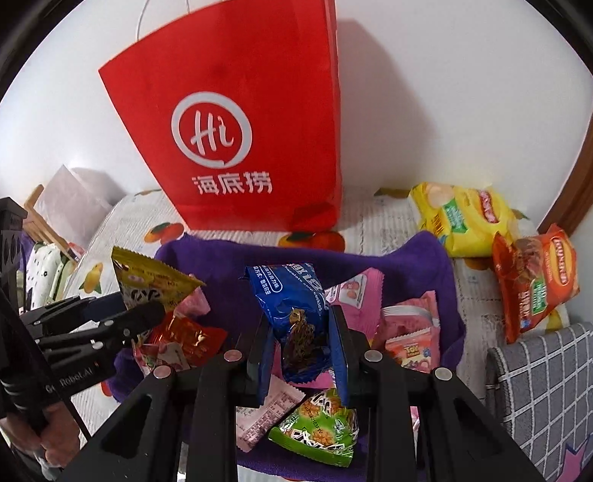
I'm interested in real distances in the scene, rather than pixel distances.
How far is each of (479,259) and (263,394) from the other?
30.8 cm

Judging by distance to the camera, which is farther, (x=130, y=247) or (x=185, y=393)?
(x=130, y=247)

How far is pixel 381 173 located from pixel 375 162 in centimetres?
2.1

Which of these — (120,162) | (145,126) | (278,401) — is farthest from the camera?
(120,162)

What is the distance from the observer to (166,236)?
331 millimetres

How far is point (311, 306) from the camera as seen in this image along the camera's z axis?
0.341 ft

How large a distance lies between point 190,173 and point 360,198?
23.4cm

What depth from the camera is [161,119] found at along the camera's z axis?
0.577 ft

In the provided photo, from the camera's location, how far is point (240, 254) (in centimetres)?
25.0

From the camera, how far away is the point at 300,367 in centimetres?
10.4

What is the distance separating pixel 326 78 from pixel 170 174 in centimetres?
20.1

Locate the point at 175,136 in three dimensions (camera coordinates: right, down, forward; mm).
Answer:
(-119, -104, 192)

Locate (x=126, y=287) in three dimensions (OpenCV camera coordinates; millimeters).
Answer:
(-117, 30, 127)

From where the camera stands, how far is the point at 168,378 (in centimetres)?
6.0

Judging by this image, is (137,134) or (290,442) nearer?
(290,442)

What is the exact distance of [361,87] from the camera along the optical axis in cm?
23.3

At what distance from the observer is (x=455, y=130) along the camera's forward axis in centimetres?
23.9

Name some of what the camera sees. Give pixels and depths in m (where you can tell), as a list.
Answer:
- green packet (317, 426): 0.130 m
- blue chocolate-cookie packet (290, 296): 0.104 m
- yellow chip bag (462, 217): 0.221 m
- red wrapper (185, 338): 0.189 m
- grey checked cloth (544, 387)
- orange chip bag (534, 274)
